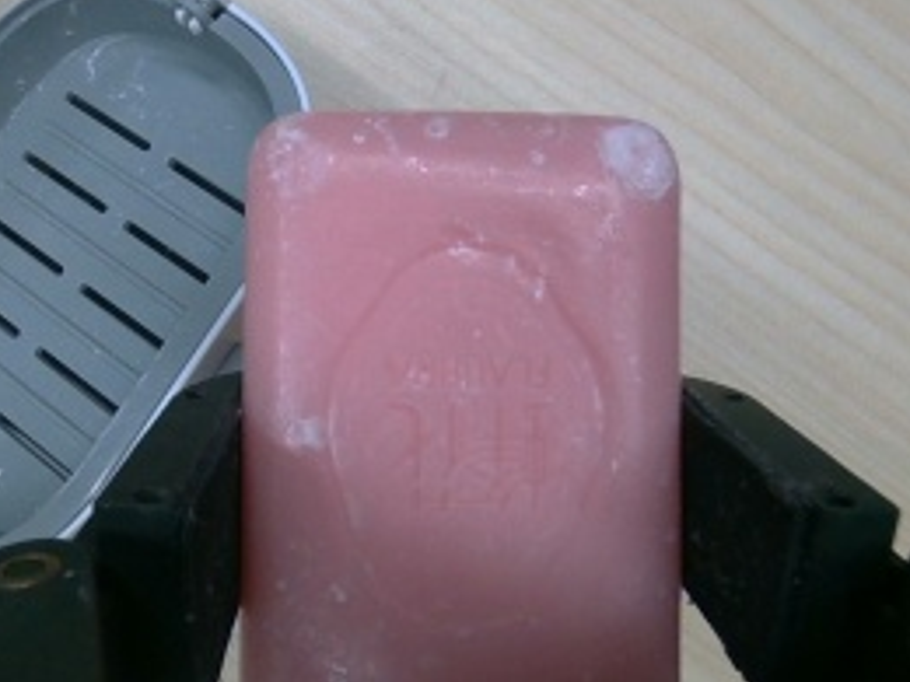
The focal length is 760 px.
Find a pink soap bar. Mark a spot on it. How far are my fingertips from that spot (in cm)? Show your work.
Where the fingertips would meet: pixel (447, 425), depth ≈ 11.2 cm
Pink soap bar: pixel (463, 389), depth ≈ 8.2 cm
Ahead = object depth − fingertip depth = 8.2 − 11.2 = -3.0 cm
Right of the fingertips ≈ -0.1 cm
Down from the fingertips ≈ -0.6 cm
Straight-line distance = √(ahead² + right² + down²) = √((-3.0)² + (-0.1)² + (-0.6)²) = 3.1 cm
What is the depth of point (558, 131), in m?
0.083
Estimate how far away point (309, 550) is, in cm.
8.3
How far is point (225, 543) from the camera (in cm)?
8.1
